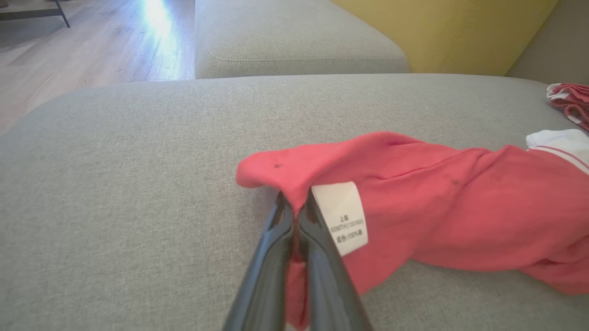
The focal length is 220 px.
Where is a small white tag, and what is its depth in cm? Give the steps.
Pixel: (336, 196)
Edge pixels: (332, 184), (359, 247)
Apparent size = sqrt((359 - 332)**2 + (247 - 184)**2) = 69 px
Physical size ~ 3.1 cm
Distance from the camera = focal length * physical size / apparent size = 220 * 3.1 / 69 = 9.9 cm
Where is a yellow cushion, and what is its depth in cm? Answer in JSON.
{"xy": [459, 36], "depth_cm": 54.2}
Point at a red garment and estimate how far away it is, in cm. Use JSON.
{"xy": [479, 209], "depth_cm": 14.4}
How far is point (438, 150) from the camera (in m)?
0.159
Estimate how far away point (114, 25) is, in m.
1.518
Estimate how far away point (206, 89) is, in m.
0.305
